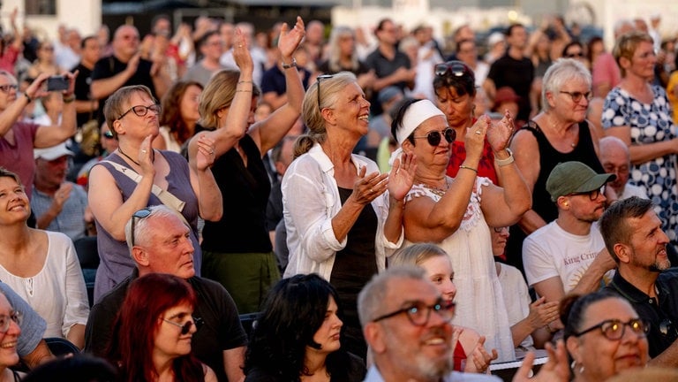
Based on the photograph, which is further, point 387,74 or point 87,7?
point 87,7

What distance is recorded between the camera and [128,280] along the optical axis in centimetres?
1139

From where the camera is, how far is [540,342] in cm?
1304

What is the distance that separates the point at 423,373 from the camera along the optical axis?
26.7 ft

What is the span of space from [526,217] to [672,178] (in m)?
3.29

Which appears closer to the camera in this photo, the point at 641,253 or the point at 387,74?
the point at 641,253

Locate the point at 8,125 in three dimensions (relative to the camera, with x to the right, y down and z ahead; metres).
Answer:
(-2.02, -0.40, 14.96)

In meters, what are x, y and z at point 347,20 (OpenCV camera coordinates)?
(0.23, -4.63, 66.60)

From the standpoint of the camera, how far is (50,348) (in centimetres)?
1114

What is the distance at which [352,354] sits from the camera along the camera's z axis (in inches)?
444

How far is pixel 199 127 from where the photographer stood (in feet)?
47.1

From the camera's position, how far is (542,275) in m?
13.5

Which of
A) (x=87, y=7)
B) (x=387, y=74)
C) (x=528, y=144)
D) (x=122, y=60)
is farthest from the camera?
(x=87, y=7)

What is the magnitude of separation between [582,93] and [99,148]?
7.54 m

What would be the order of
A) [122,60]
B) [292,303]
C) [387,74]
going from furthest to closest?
[387,74]
[122,60]
[292,303]

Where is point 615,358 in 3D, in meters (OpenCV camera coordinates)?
(1.04, 0.63, 9.23)

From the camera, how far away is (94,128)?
21766mm

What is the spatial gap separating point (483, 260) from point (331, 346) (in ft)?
6.69

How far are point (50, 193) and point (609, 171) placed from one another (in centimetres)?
430

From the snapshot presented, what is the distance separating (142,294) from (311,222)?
1.66 metres

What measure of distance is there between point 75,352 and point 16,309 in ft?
1.61

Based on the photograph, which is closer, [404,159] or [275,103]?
[404,159]

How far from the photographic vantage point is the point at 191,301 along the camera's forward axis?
10.3 meters
